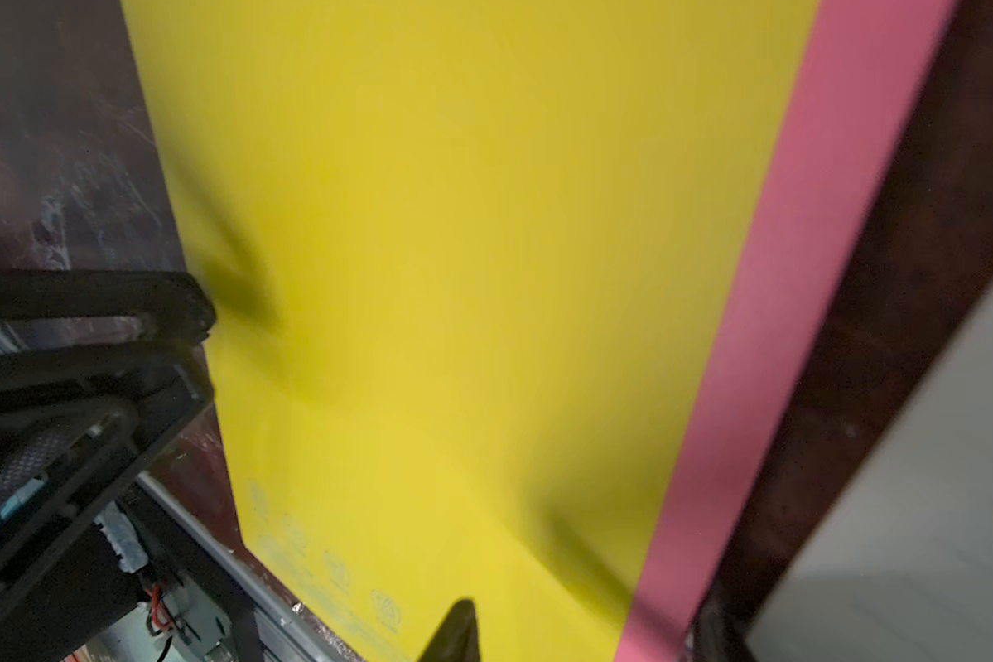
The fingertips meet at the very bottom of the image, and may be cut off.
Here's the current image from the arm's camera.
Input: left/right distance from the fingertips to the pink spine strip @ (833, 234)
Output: 2.7 centimetres right.
